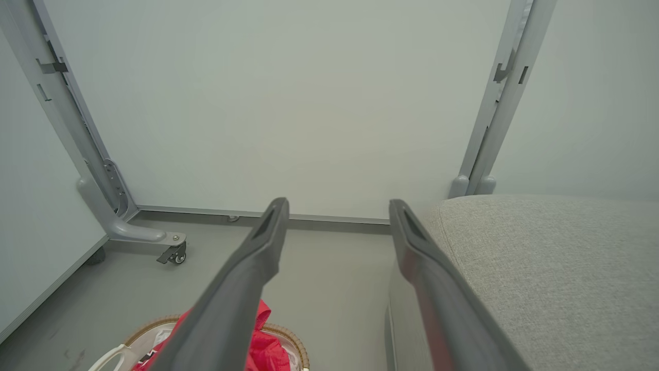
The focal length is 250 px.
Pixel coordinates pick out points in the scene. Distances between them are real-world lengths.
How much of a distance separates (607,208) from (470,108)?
31.3 cm

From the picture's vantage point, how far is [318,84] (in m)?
0.56

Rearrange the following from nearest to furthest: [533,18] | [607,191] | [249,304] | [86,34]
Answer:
1. [249,304]
2. [533,18]
3. [86,34]
4. [607,191]

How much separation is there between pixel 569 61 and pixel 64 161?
3.624ft

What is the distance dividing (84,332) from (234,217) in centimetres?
44.3

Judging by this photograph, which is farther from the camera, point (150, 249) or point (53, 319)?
point (150, 249)

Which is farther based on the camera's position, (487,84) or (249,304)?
(487,84)

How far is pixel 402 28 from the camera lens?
49.0 cm

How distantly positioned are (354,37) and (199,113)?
0.40 meters

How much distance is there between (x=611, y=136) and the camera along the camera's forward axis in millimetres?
552

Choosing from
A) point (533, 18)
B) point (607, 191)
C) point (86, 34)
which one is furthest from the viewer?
point (607, 191)

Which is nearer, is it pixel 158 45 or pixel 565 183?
pixel 158 45

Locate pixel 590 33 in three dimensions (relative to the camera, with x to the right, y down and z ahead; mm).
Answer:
(507, -293, 457)

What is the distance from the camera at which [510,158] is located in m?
0.61

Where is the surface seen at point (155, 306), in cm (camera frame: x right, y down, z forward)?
(-41.2, 28.9, 58.6)

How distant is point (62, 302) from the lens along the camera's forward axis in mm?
585

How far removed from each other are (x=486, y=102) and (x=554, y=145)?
0.668ft

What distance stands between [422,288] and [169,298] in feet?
2.35

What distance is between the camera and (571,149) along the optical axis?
1.897ft

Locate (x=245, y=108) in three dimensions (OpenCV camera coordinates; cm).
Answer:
(-19.7, -18.0, 59.6)

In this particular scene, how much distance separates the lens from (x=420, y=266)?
7.8 centimetres

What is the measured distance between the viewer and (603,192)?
2.055 feet

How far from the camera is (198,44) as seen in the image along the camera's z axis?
0.53 meters
